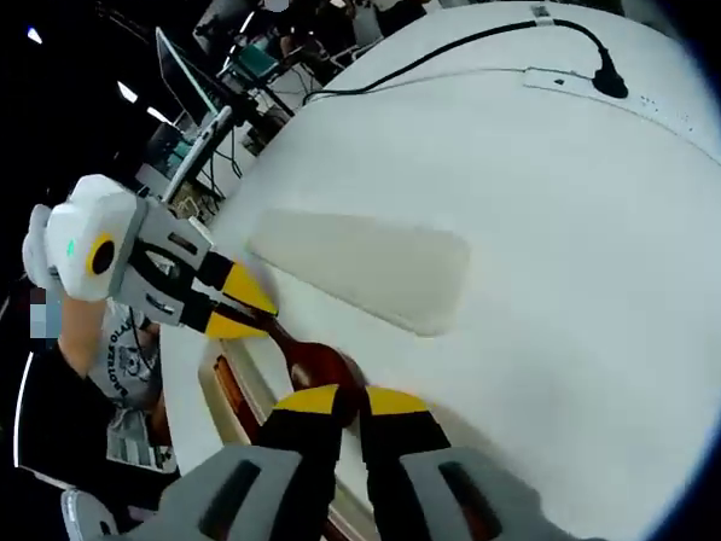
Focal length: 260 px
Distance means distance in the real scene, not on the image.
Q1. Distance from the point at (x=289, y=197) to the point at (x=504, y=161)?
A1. 22.2 centimetres

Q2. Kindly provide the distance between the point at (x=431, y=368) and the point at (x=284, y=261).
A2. 15.7 centimetres

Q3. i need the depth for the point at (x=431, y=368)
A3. 11.0 centimetres

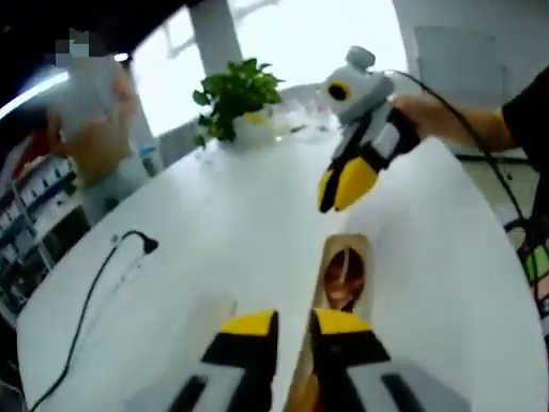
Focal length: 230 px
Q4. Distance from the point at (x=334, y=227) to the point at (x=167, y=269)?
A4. 27.6 centimetres

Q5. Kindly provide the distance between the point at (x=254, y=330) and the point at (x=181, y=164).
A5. 111.2 centimetres

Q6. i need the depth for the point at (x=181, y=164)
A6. 106.3 centimetres

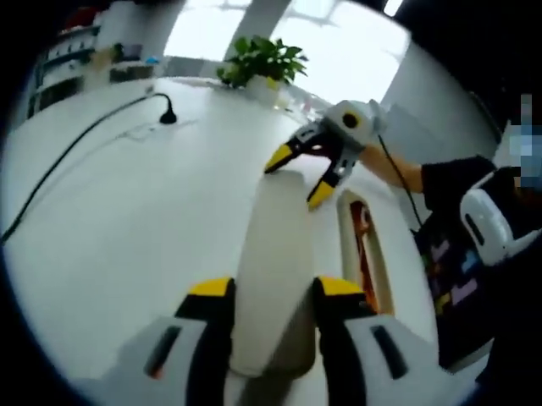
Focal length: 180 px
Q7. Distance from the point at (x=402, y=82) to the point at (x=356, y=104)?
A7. 257.3 centimetres

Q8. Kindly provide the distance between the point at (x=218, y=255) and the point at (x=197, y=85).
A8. 87.0 centimetres

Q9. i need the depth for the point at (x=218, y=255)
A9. 13.4 centimetres

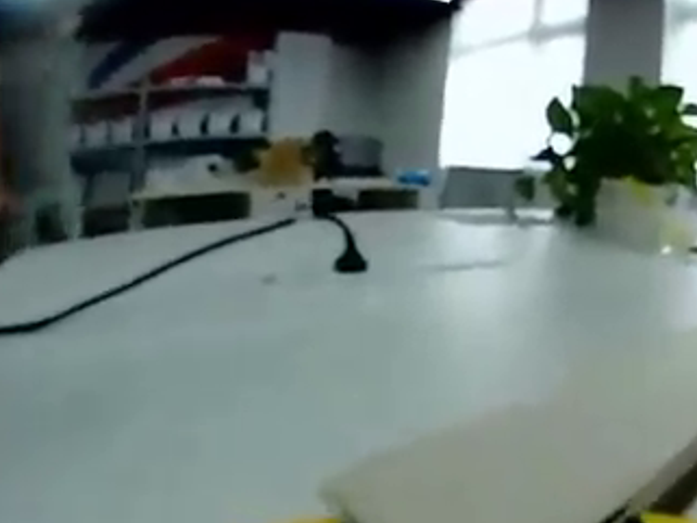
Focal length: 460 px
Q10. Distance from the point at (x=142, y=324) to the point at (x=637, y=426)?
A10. 34.3 centimetres

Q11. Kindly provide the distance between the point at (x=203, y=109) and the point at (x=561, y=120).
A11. 431.4 centimetres

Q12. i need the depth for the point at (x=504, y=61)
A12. 344.0 centimetres

